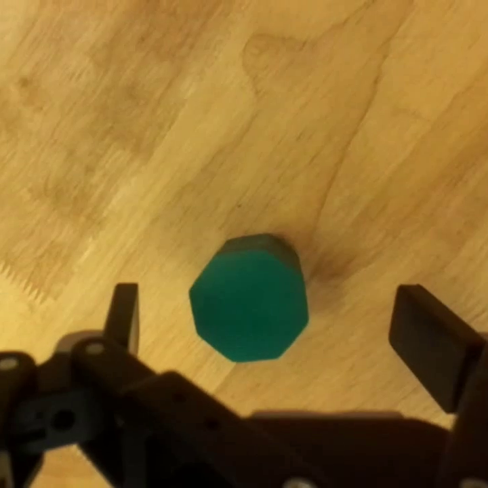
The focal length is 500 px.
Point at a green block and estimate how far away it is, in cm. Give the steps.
Location: (247, 292)
Opposite edges: (191, 306), (305, 291)
Size in pixels = √((305 - 191)² + (306 - 291)²) = 115 px
Physical size ≈ 3.6 cm
Distance = focal length × physical size / size in pixels = 500 × 3.6 / 115 = 15.7 cm
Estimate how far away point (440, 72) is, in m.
0.171
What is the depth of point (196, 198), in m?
0.197
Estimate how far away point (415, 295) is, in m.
0.149
